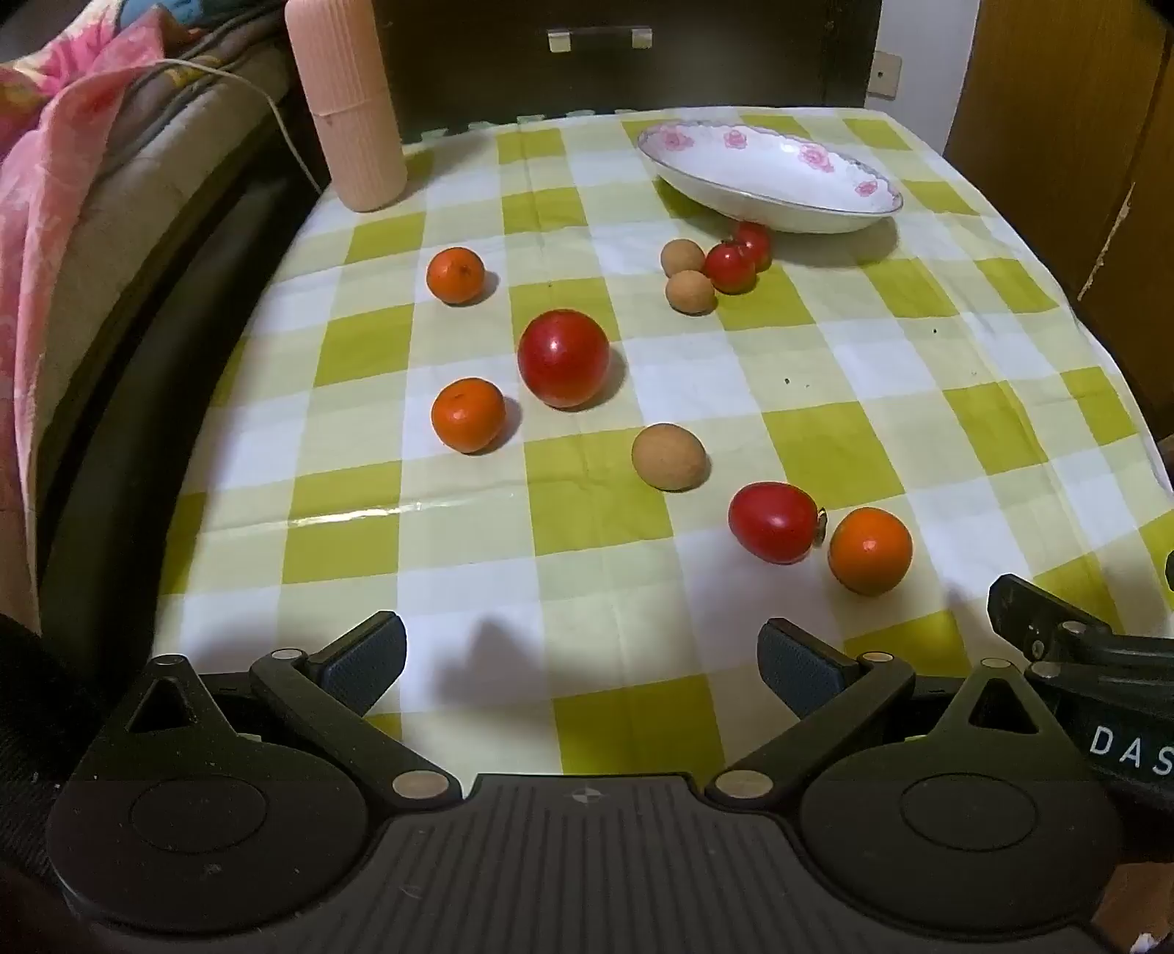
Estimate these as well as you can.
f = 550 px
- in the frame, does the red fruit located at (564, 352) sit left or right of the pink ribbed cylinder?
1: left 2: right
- 2: right
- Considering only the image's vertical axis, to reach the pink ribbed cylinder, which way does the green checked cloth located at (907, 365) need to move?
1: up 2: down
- 1: up
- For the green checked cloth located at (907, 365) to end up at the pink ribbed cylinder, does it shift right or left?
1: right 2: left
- 2: left
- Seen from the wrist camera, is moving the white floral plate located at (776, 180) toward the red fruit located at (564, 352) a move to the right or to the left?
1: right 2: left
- 2: left
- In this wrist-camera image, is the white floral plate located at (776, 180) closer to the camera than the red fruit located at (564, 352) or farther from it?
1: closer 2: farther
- 2: farther
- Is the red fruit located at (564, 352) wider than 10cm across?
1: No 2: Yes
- 1: No
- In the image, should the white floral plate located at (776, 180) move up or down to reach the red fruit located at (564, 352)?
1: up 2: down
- 2: down
